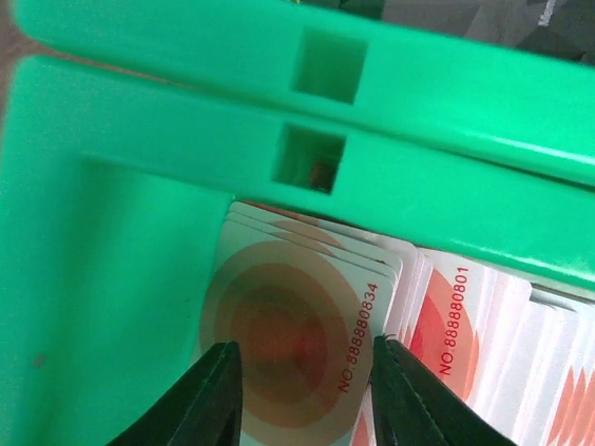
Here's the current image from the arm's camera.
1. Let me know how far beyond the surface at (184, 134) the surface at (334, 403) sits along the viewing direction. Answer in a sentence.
The additional distance from the camera to the surface at (334, 403), beyond the surface at (184, 134), is 5 cm.
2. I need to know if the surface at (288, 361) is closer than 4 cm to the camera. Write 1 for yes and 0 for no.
0
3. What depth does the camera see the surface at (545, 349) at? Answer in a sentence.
Measured from the camera, the surface at (545, 349) is 11 cm away.
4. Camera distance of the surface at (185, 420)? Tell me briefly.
The depth of the surface at (185, 420) is 6 cm.
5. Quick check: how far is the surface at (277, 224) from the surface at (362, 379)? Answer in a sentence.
A straight line from the surface at (277, 224) to the surface at (362, 379) would be 4 cm long.
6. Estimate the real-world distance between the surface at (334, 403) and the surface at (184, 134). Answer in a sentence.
The straight-line distance between the surface at (334, 403) and the surface at (184, 134) is 8 cm.
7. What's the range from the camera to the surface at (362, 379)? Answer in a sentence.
The z-distance from the camera to the surface at (362, 379) is 10 cm.
